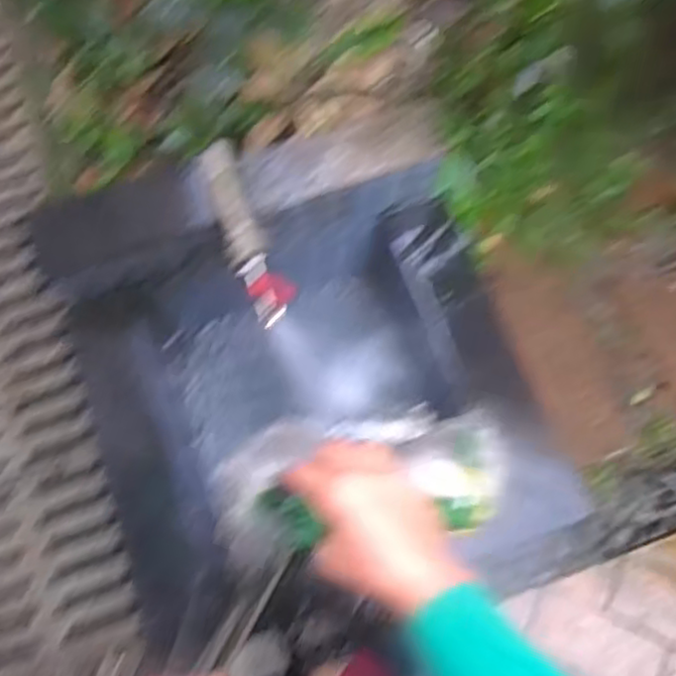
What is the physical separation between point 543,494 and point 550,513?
3.6 centimetres

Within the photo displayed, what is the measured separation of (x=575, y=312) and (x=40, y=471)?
1054 mm

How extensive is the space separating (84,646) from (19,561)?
0.184 meters

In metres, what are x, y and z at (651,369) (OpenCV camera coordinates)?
(0.603, 0.059, 1.361)

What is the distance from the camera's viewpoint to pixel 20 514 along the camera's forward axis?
4.021 feet

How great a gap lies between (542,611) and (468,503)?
2.669ft

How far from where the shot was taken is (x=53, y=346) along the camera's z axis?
1317 mm

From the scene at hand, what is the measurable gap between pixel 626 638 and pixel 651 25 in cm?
118.3

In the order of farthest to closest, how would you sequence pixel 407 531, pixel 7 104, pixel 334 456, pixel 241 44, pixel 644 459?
pixel 7 104
pixel 644 459
pixel 241 44
pixel 334 456
pixel 407 531

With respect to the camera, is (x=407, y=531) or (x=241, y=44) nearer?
(x=407, y=531)

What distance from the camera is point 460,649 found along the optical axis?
1.243ft

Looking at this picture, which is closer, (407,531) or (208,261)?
(407,531)

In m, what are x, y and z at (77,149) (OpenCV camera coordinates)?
(-0.524, -0.380, 1.385)

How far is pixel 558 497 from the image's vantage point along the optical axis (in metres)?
1.245

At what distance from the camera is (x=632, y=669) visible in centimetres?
117.4

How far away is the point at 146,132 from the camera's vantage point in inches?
54.09

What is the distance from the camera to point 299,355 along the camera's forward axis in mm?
1286

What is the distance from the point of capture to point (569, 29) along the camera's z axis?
104.9 centimetres

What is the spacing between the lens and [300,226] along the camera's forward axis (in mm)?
1011

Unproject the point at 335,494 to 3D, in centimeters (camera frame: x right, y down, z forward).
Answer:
(-0.2, 10.2, 46.0)

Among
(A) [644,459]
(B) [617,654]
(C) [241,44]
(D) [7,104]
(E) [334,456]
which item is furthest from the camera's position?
(D) [7,104]

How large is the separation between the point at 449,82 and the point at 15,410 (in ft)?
3.535

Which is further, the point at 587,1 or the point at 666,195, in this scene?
the point at 666,195
